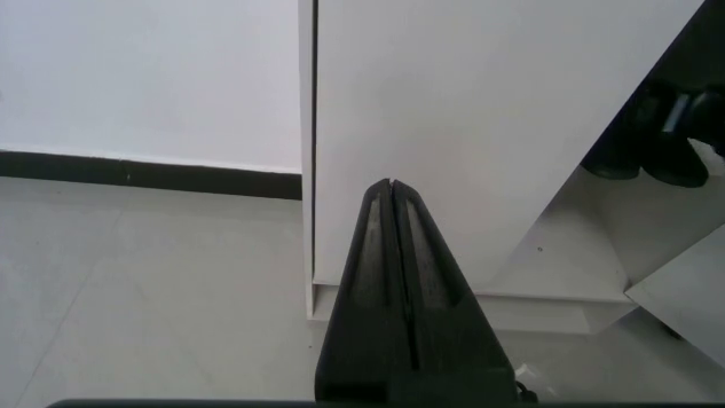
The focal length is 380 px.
nearest to cam (the surface at [158, 357]|the surface at [228, 166]) ... the surface at [158, 357]
the surface at [517, 337] camera depth ... 0.626 meters
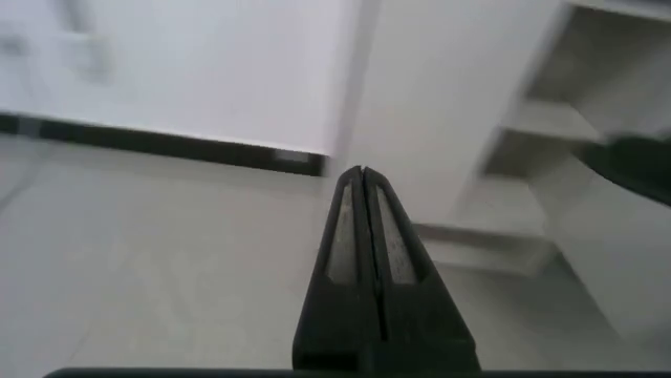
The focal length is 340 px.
nearest to cam (the surface at [31, 117]|the surface at [73, 275]) ... the surface at [73, 275]
the surface at [37, 68] camera depth ... 0.673 meters
